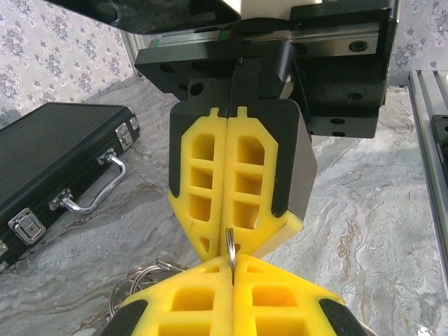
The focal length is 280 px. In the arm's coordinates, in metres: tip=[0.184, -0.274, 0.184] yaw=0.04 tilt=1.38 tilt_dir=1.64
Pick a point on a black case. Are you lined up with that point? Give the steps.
Black case: pixel (49, 161)
Going straight down, the gripper lands at: (231, 271)
Offset right in the image ≈ -0.254 m
Offset up in the image ≈ 0.238 m
Image right, in the arm's axes = (cos(yaw), sin(yaw)) = (cos(0.04), sin(0.04)) = (0.999, 0.040)
Image up, in the arm's axes = (-sin(yaw), cos(yaw)) = (-0.040, 0.999)
Move = offset right × image right + offset up × image up = -0.254 × (0.999, 0.040) + 0.238 × (-0.040, 0.999) = (-0.263, 0.228) m
Goal = tip + move = (0.184, -0.274) + (-0.263, 0.228) = (-0.079, -0.046) m
Distance to move = √((-0.263)² + 0.228²) = 0.348 m
Lined up (within 0.02 m)? 0.348 ≥ 0.02, so no
